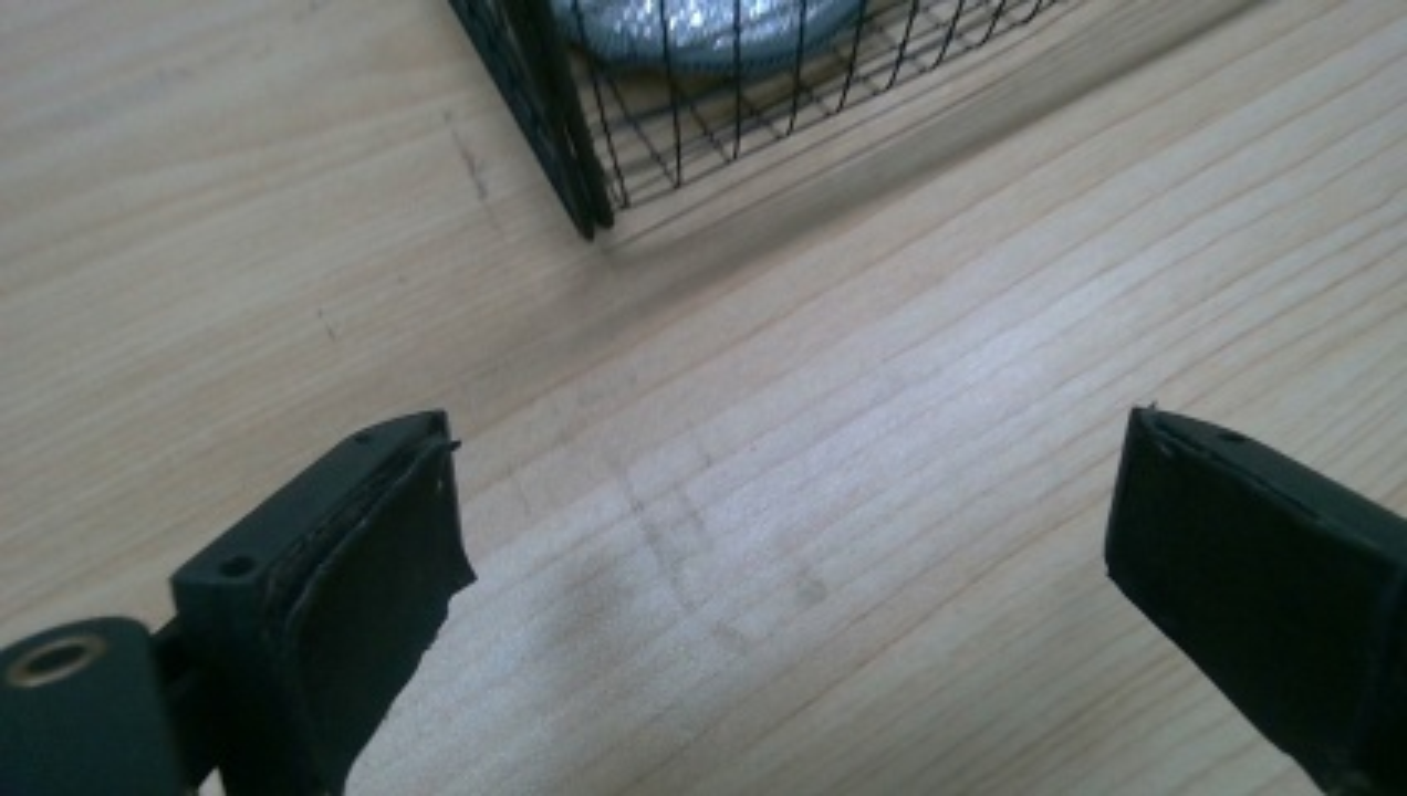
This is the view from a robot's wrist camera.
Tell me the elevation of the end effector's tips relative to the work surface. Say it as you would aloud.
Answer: twenty-five millimetres
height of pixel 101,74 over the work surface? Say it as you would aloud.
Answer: zero millimetres
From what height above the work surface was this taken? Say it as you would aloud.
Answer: one hundred thirty-four millimetres
